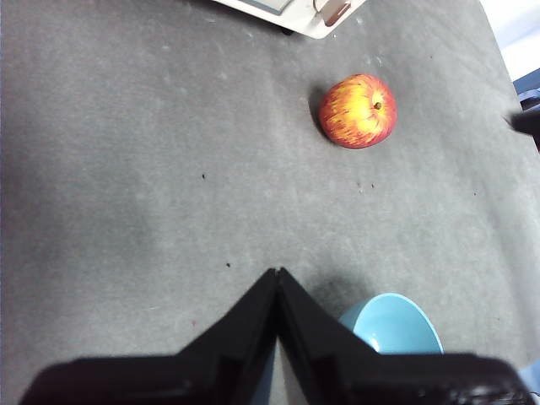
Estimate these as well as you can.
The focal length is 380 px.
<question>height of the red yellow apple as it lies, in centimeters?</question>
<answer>around 5.9 cm</answer>
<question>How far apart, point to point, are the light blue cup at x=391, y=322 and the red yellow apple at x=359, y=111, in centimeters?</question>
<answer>around 20.3 cm</answer>
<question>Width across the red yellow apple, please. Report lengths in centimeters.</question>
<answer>around 8.1 cm</answer>
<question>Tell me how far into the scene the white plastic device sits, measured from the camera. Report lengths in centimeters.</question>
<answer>around 37.4 cm</answer>
